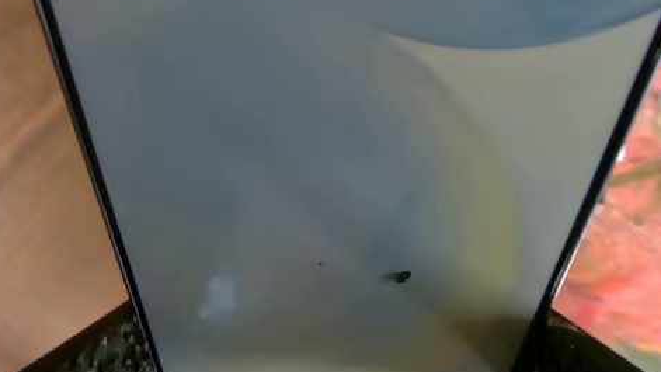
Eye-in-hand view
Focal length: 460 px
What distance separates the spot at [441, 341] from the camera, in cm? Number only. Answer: 8.1
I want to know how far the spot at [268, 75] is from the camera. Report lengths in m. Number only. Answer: 0.060
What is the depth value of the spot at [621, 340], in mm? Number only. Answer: 1428
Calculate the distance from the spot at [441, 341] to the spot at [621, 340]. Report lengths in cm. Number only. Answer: 168.5
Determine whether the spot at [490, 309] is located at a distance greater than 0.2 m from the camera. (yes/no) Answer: no
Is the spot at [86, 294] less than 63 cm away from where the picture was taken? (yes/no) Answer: yes
